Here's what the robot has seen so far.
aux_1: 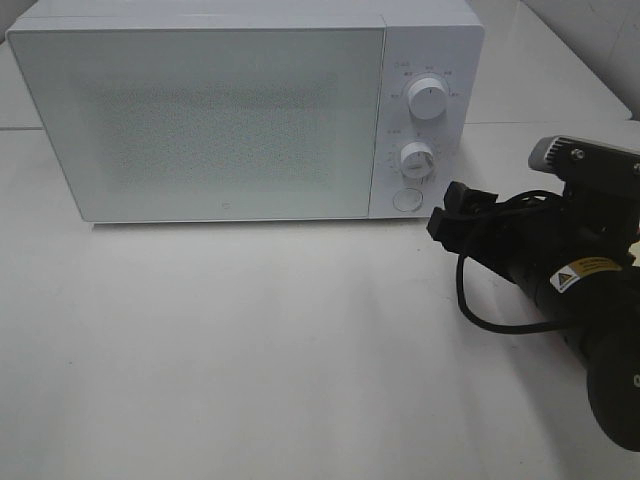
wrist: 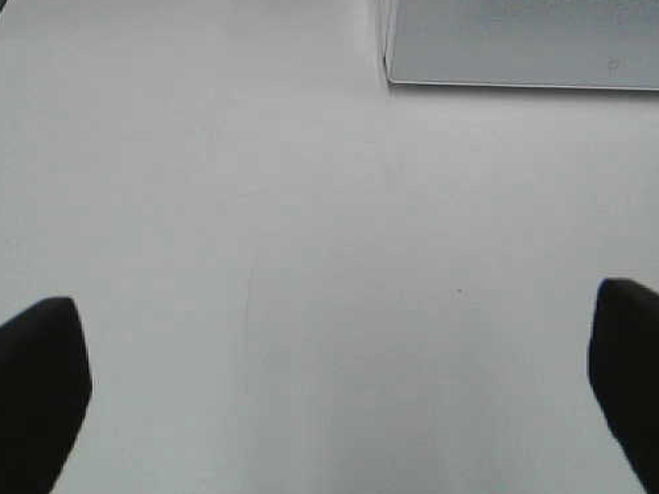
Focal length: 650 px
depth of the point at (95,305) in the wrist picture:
421 mm
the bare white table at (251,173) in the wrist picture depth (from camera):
491 mm
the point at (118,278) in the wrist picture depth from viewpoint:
434 mm
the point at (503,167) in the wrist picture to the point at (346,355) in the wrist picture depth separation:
95 mm
